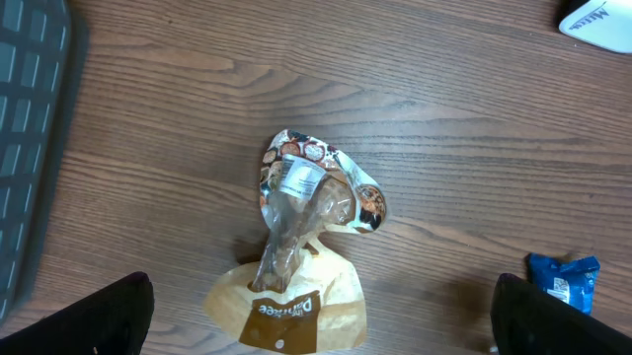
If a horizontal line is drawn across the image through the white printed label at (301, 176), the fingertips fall below it.
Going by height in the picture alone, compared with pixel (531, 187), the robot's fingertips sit lower.
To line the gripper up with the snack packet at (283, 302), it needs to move 30 millimetres to the left.
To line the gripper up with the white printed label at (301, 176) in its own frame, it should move 14 millimetres to the left and 53 millimetres down.
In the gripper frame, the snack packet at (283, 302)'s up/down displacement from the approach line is 155 millimetres down.
